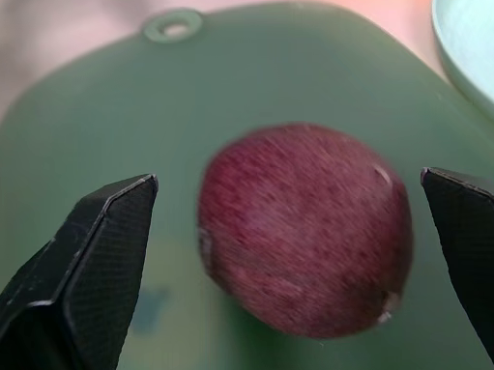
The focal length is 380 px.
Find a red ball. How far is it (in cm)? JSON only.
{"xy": [307, 239], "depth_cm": 8.4}
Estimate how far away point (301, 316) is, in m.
0.084
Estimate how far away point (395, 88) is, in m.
0.174
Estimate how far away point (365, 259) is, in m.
0.084
